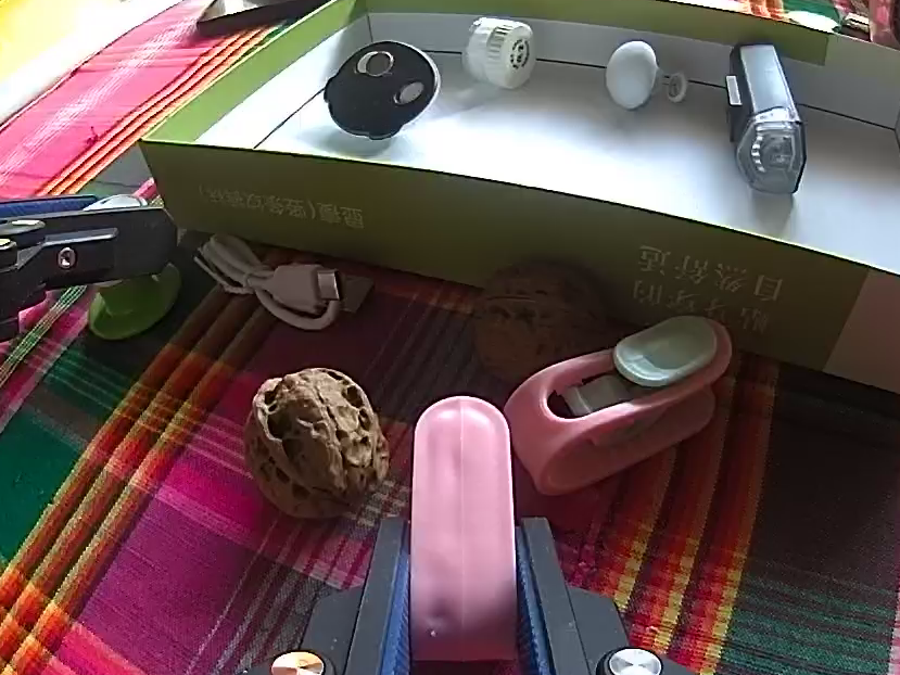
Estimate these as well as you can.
Q: To keep the white ball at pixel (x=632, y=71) in view, which half of the photo should you cover, the right or left?
A: left
Q: Suppose the photo fades out column by column, beginning on the right. Is the white ball gone before the middle of the picture?
A: yes
Q: Which of the white ball or the walnut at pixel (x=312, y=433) leaves more empty space between itself and the top of the image?
A: the walnut
Q: Would it be accurate to say the walnut is farther from the camera than the white ball?
A: no
Q: For which would a laser rangefinder at the camera measure a shorter light flight time: the white ball or the walnut?
A: the walnut
